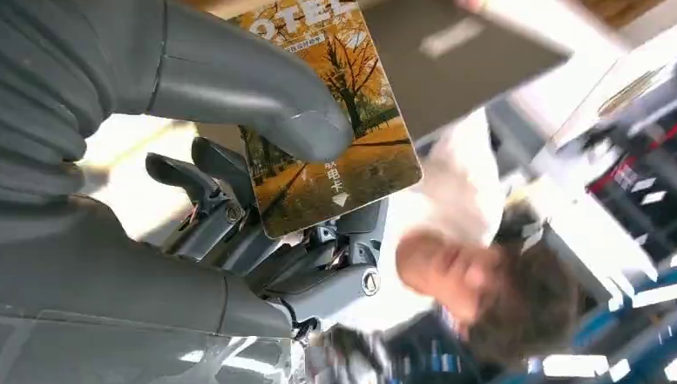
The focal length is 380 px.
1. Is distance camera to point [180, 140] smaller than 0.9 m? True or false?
true
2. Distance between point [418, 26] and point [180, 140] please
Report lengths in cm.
34.6 cm
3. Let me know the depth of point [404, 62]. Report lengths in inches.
15.9 in
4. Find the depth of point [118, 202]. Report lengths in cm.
55.4 cm
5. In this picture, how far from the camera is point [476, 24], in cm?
42.3 cm
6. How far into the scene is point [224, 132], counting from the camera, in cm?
39.4 cm
